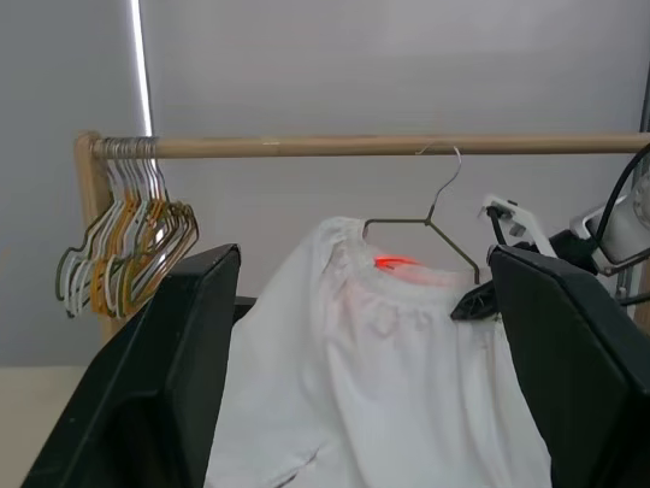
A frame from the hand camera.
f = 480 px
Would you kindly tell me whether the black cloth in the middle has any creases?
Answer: The cloth is white, and it's creased.
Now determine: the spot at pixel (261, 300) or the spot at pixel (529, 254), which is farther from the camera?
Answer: The spot at pixel (261, 300)
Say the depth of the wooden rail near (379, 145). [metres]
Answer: 0.628m
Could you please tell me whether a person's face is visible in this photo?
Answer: No, there is no face visible in the photo.
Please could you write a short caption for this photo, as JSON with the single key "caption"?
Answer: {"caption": "A robot's view of a white garment by a hanger on a wooden rail, with more hangers bunched at the left"}
